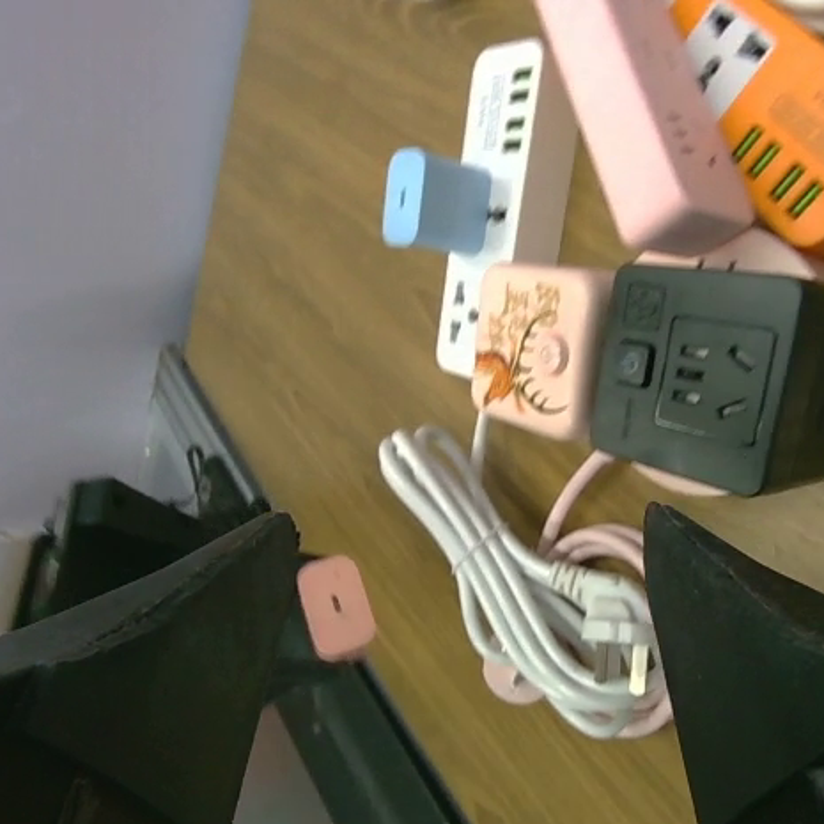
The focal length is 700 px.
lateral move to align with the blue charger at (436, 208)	left 1.9 centimetres
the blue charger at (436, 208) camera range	31.7 centimetres
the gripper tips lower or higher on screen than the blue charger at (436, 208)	lower
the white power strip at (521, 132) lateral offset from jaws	right 2.0 centimetres
